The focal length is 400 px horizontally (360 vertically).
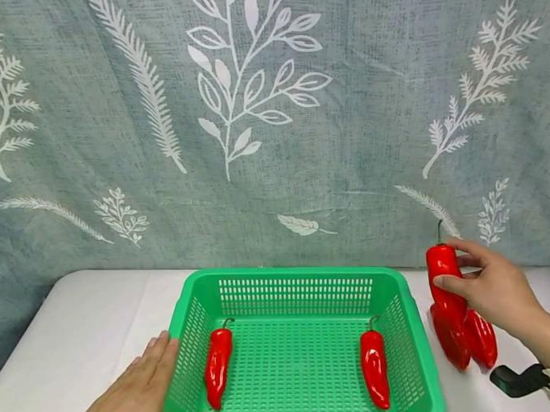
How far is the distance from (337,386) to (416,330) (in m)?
0.151

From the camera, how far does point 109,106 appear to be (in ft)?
1.747

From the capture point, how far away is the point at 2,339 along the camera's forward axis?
0.667 metres

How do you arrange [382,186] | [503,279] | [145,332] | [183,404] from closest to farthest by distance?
[503,279]
[183,404]
[382,186]
[145,332]

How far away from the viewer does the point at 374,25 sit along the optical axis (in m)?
0.424

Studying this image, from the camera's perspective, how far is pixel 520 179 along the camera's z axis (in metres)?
0.606

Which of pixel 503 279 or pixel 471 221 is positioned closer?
pixel 503 279

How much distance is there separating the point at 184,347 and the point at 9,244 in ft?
1.108

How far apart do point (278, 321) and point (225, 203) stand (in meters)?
0.241

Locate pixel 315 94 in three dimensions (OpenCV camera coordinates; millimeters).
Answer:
(53, -160, 514)

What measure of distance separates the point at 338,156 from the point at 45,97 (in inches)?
15.43

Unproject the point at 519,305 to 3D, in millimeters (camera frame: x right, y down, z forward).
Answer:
(262, 119, 409)

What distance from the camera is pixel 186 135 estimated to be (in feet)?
1.785

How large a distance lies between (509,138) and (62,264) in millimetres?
797

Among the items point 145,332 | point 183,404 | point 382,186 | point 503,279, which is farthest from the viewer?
point 145,332

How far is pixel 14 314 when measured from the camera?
0.678m

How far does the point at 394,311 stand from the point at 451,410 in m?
0.164

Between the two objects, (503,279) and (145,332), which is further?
(145,332)

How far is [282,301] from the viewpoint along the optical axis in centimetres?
67.8

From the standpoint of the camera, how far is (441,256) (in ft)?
1.733

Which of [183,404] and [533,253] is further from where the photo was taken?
[533,253]

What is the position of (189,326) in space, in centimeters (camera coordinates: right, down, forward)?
(-12.4, 19.7, 59.1)

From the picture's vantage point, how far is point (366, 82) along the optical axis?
1.564 feet
